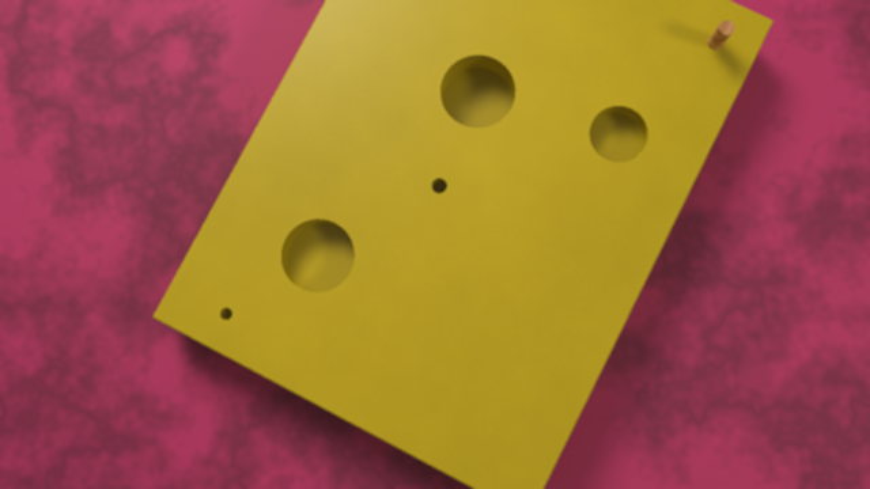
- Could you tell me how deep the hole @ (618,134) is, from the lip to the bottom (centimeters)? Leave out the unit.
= 0.9
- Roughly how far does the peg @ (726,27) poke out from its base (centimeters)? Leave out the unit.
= 1.5
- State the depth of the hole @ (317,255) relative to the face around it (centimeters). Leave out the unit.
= 1.0
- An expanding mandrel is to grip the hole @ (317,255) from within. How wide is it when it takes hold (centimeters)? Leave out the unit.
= 2.6
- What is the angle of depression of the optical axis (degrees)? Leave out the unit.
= 82
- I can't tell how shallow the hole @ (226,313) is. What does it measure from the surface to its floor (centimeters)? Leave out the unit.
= 0.5
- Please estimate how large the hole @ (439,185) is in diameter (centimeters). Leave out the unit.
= 0.5
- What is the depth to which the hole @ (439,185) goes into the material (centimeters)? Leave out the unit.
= 0.7
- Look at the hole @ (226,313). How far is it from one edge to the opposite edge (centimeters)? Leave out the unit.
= 0.4
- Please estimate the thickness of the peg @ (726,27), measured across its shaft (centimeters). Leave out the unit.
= 0.5
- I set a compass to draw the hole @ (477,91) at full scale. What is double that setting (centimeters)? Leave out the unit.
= 2.7
